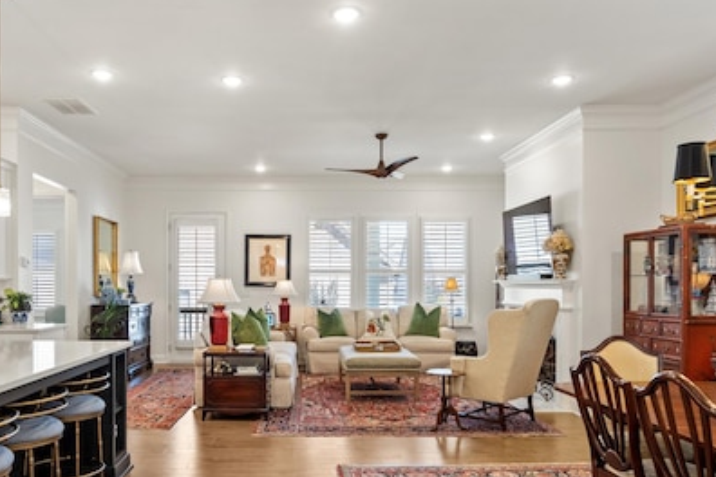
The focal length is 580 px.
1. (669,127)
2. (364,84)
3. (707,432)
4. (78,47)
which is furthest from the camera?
(669,127)

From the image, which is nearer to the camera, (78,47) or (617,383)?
(617,383)

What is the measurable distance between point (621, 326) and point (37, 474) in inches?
210

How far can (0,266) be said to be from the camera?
512cm

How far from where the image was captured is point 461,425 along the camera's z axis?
17.1 ft

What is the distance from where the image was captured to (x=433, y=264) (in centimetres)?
940

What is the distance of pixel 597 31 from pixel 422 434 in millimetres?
3304

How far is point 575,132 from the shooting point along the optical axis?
6.25 m

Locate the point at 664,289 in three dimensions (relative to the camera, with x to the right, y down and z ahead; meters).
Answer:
(2.60, 0.46, 5.26)

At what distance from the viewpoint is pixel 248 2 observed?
11.6ft

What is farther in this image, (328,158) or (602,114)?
(328,158)

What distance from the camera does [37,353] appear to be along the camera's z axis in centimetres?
301

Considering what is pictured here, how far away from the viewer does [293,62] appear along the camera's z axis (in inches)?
178

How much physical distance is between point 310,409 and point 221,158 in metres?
3.80

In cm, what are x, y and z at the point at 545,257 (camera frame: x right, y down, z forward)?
(209, 24, 682)

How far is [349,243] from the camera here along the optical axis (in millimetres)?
9298

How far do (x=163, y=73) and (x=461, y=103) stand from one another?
2.79m

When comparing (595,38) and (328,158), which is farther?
(328,158)

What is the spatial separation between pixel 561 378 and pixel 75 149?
245 inches

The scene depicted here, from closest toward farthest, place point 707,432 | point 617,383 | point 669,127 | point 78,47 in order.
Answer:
1. point 707,432
2. point 617,383
3. point 78,47
4. point 669,127

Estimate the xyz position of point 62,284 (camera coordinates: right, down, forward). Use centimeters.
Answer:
(-499, 77, 918)

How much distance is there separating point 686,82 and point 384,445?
4.00m

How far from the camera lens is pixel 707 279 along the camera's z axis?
199 inches
